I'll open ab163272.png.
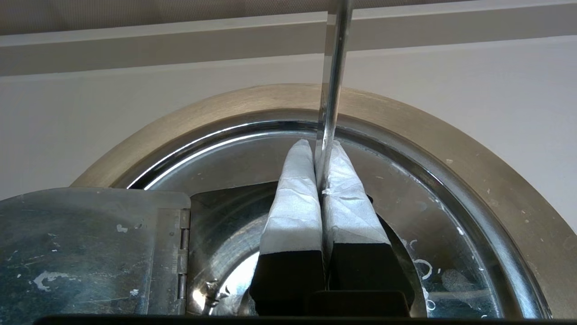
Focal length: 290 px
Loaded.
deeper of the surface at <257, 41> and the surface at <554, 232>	The surface at <257, 41>.
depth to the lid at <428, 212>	17 cm.
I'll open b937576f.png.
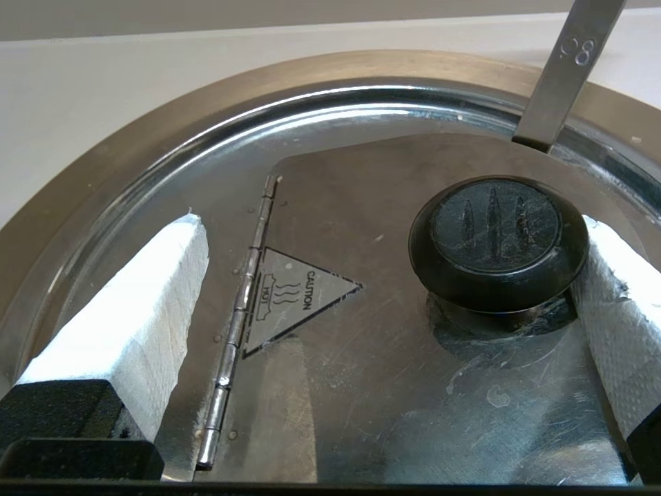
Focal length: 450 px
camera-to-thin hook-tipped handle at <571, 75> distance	16 cm.
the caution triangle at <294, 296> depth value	13 cm.
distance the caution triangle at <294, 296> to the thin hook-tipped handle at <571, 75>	13 cm.
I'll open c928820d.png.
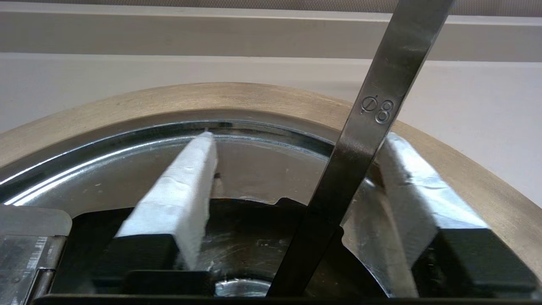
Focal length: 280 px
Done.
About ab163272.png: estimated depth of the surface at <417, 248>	16 cm.
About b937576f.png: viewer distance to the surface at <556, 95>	16 cm.
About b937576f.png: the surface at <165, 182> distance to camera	18 cm.
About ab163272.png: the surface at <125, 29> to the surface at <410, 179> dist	25 cm.
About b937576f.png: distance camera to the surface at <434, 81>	20 cm.
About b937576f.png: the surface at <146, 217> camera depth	17 cm.
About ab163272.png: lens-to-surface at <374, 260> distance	7 cm.
